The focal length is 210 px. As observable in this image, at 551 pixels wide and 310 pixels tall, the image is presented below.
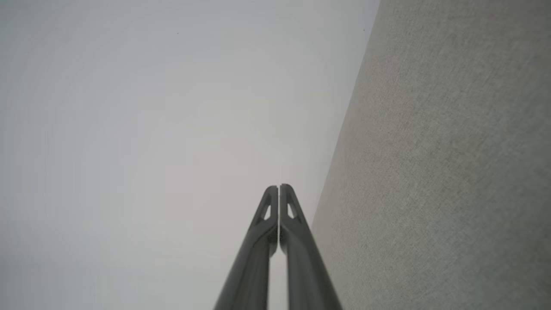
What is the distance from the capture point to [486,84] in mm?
127

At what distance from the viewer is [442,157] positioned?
6.15 inches

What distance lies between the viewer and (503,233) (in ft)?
0.371

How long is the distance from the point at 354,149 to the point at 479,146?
0.600ft

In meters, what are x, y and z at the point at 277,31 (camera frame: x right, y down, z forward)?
(0.005, -0.279, 0.475)

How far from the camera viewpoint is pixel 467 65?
140mm

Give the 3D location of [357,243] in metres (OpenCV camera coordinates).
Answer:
(0.107, 0.115, 0.270)

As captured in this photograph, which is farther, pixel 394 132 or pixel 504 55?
pixel 394 132

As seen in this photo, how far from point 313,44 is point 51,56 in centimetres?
60.2

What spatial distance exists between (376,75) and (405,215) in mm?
175

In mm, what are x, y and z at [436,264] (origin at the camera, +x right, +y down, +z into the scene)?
(123, 84, 156)

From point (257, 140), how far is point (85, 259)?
2.505 feet

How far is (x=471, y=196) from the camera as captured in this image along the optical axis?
132 mm

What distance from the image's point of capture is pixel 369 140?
267mm

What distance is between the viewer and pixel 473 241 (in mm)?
130

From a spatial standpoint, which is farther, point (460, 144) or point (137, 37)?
point (137, 37)

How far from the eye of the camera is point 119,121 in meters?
0.542

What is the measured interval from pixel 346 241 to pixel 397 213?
0.125 metres

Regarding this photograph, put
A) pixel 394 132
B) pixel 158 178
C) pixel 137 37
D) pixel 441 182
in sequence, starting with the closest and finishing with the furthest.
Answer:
pixel 441 182, pixel 394 132, pixel 137 37, pixel 158 178

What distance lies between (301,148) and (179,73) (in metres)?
0.360

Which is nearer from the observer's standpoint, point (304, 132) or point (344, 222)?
point (344, 222)

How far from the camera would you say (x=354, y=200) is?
0.293 m

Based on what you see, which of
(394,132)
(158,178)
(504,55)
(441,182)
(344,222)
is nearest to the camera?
(504,55)
